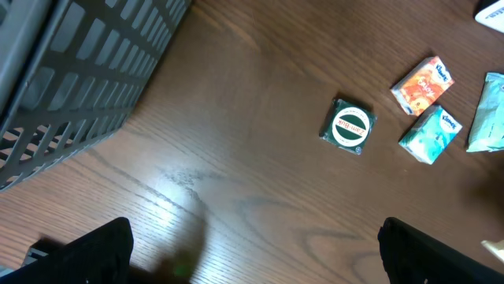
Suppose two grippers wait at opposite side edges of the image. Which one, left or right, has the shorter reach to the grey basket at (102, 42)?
left

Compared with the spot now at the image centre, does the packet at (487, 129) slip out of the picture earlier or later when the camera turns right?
later

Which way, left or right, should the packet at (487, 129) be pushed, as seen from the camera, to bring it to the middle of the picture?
left

